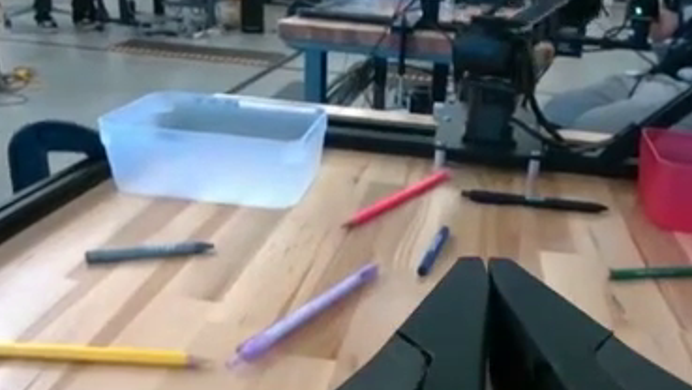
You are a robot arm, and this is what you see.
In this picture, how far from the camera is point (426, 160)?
I'd say 70.6 centimetres.
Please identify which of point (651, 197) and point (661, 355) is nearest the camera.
Point (661, 355) is nearer.
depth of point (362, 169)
67.5 centimetres, roughly.
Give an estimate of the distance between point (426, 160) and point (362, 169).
About 8.2 centimetres apart.
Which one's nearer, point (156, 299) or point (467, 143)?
Should be point (156, 299).
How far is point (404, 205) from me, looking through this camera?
Roughly 58.6 centimetres.
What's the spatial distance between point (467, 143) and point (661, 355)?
Around 37.2 centimetres, point to point.
